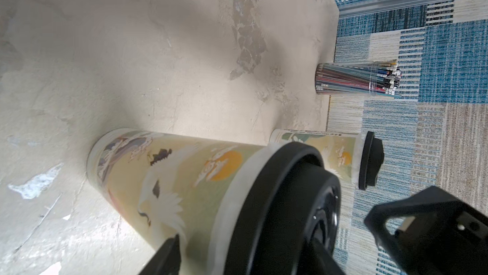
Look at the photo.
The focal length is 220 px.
Q: To aim at the black lid at (279, 173), where should the TCP go, across and up or down (inches)?
A: 0.5 right, 1.4 up
Q: How far away from the viewer does the black lid at (279, 173) sit (inches)? Number only.
A: 3.2
